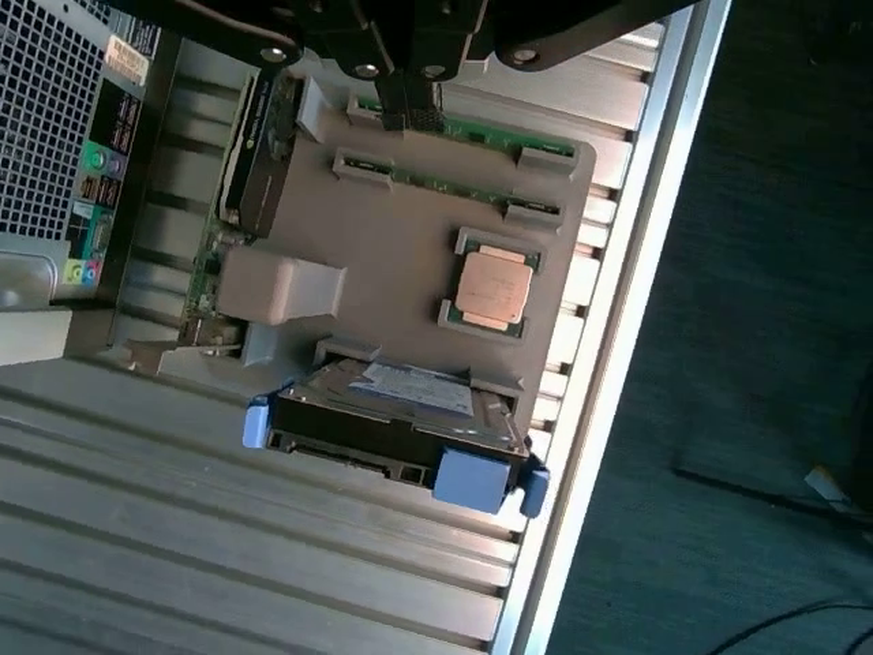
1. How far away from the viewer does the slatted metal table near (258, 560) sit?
37.4 cm, roughly.
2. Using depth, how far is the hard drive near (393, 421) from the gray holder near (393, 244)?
approx 16.9 cm
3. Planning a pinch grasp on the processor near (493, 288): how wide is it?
Best guess: 4.4 cm.
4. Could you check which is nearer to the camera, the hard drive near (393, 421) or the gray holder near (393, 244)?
The hard drive, it seems.
